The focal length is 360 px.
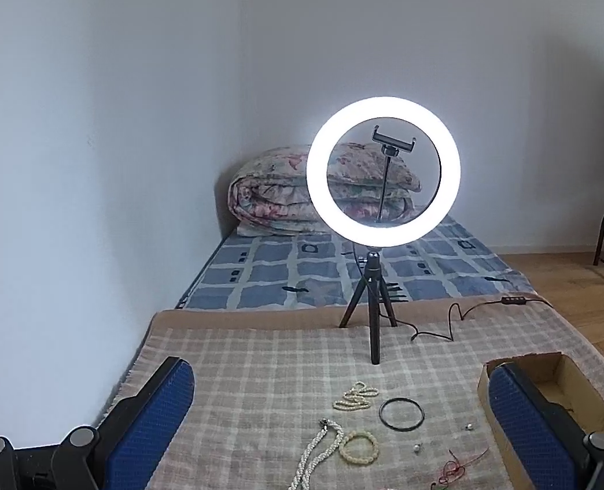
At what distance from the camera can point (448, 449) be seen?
410 millimetres

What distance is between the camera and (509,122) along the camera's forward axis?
5.452 ft

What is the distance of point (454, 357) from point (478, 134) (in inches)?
59.95

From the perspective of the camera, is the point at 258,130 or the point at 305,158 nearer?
the point at 305,158

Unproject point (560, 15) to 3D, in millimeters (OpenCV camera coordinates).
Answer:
(1497, -1431, 1381)

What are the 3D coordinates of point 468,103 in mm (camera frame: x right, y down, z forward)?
(875, -777, 1654)

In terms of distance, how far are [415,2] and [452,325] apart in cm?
167.7

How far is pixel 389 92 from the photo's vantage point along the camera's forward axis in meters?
1.678

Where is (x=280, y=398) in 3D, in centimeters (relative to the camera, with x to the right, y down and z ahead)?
(-3.9, 25.2, 54.7)

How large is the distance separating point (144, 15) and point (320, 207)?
0.629 meters

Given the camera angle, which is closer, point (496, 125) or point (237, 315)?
point (237, 315)

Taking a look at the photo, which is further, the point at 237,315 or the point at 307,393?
the point at 237,315

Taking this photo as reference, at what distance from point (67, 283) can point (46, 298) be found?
0.058m

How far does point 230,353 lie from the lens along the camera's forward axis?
0.668 m

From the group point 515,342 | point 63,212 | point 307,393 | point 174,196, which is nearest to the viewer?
point 63,212

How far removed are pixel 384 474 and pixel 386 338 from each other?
33.4 cm

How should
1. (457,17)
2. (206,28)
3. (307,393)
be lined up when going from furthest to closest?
(457,17), (206,28), (307,393)

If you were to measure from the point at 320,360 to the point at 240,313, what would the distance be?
252 mm

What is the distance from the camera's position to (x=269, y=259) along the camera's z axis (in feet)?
3.876

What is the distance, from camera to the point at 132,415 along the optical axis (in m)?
0.079

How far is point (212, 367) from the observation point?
0.629m

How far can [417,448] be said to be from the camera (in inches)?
16.51

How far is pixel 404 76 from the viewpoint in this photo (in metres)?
1.642
